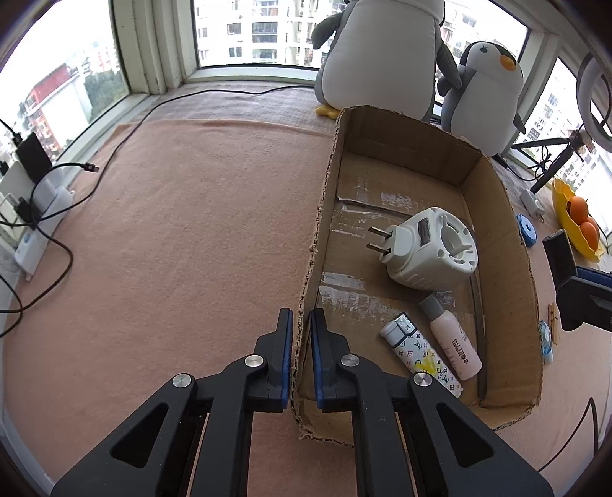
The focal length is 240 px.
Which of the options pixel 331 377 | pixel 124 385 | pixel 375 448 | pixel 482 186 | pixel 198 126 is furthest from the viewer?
pixel 198 126

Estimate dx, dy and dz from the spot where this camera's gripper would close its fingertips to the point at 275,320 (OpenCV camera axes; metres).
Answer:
(-0.017, 0.010, 0.024)

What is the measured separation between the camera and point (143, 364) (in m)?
0.128

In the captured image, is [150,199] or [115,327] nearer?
[115,327]

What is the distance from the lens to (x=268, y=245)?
0.183 meters

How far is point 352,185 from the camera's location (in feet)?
0.691

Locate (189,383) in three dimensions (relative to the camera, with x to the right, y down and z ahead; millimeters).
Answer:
(-38, 43, 64)

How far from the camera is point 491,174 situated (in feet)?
0.572

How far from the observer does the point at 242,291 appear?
163 mm

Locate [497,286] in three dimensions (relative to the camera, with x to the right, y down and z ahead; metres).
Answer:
(0.170, 0.028, 0.152)

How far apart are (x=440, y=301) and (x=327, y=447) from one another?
0.138 meters

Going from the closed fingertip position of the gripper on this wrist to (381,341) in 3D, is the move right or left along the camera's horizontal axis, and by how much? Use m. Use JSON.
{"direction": "right", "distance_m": 0.054}

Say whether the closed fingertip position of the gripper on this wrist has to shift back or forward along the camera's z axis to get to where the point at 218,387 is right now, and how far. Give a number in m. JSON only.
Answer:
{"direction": "back", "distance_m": 0.067}

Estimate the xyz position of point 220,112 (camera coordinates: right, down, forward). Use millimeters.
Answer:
(-120, -212, 290)

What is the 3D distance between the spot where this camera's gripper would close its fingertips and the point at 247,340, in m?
0.045

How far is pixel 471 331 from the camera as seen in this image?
15.0 centimetres

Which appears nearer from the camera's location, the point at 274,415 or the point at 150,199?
the point at 274,415

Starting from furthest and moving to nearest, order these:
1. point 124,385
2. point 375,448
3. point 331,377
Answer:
point 124,385 → point 331,377 → point 375,448

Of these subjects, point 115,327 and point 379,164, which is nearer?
point 115,327

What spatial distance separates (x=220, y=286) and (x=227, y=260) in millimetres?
21

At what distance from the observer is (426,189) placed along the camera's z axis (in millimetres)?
224

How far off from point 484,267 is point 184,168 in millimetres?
323

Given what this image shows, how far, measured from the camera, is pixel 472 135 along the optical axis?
0.261 m

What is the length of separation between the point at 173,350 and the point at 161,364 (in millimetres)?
15

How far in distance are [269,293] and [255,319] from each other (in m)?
0.022

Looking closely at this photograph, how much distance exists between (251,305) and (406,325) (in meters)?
0.106

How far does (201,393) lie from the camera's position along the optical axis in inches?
2.53
